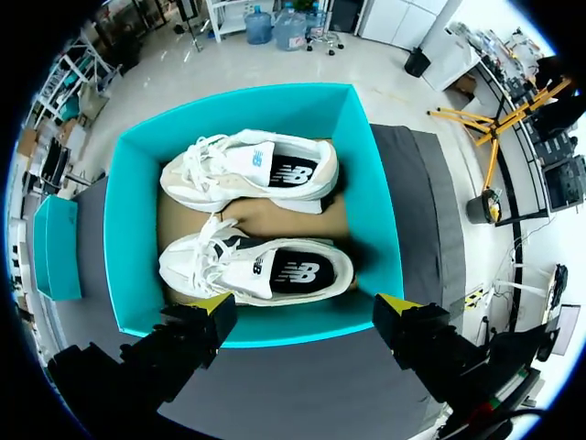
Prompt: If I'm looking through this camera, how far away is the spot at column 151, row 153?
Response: 0.251 meters, roughly.

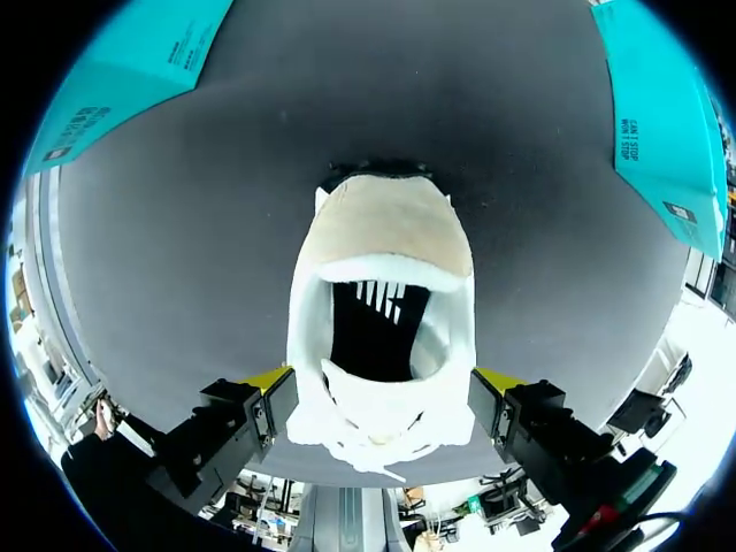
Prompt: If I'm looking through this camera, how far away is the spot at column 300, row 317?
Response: 0.102 meters, roughly.

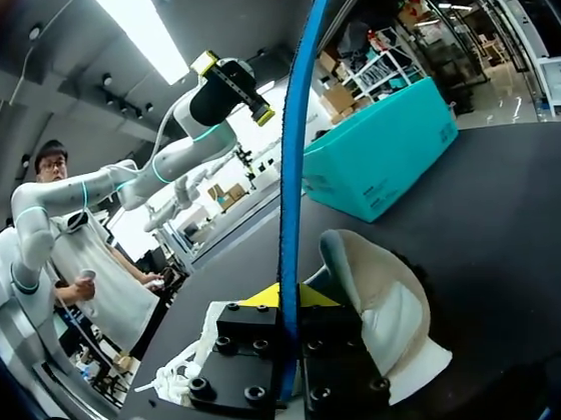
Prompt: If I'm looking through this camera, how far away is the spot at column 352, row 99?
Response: 2.353 meters, roughly.

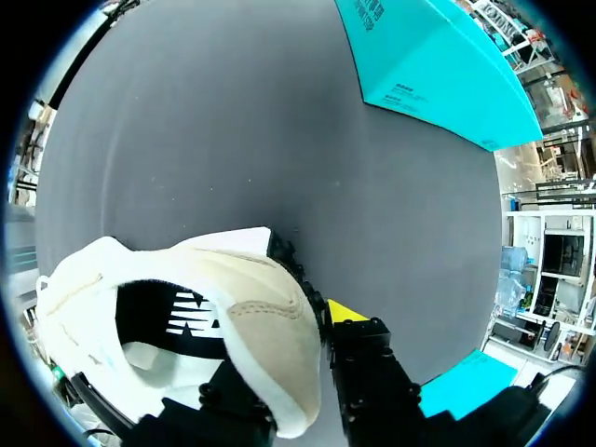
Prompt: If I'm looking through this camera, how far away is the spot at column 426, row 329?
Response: 0.207 meters, roughly.

